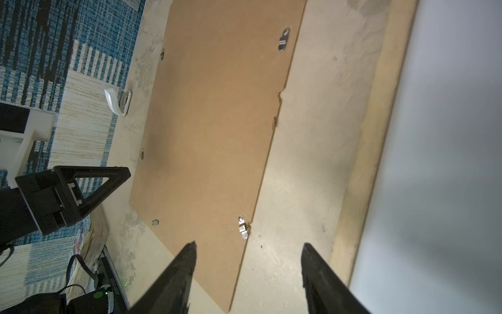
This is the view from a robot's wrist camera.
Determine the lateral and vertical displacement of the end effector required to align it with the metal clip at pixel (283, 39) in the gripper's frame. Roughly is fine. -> Right 4 cm, up 11 cm.
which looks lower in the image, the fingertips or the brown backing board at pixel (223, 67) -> The fingertips.
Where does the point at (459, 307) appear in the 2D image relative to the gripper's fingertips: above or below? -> Below.
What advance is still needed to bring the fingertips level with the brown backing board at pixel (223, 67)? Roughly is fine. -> 21 cm.
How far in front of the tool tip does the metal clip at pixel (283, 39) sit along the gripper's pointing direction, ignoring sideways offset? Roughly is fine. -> 16 cm.
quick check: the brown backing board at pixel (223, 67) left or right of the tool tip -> Left.
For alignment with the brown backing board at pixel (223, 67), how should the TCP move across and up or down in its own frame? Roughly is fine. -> Left 3 cm, up 8 cm.
